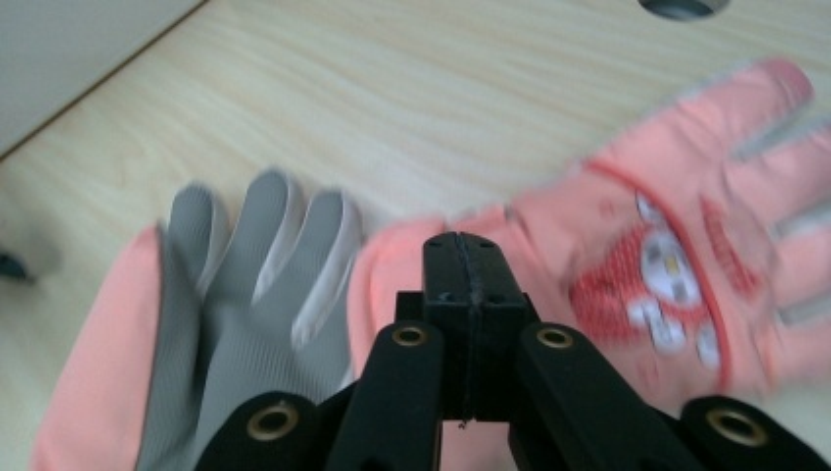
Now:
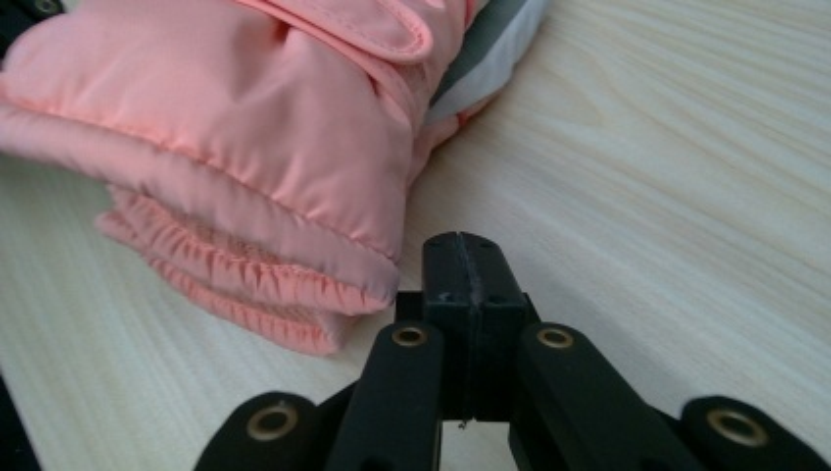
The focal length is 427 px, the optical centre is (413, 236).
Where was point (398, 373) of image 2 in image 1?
on the gripper
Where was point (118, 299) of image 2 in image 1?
out of view
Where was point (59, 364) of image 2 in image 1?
out of view
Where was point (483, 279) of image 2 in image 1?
on the gripper
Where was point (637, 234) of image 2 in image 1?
out of view
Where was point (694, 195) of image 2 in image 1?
out of view
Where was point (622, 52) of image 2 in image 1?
hidden
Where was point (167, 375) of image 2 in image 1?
out of view
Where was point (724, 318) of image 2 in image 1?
out of view
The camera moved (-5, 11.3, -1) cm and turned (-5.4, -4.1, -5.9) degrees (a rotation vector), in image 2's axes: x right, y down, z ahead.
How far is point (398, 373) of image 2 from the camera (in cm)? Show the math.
In image 1: it moves with the camera, so can't triangulate
Depth ≈ 6.2 cm
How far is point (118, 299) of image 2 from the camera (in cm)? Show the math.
In image 1: out of view, so can't triangulate
Depth ≈ 18.4 cm
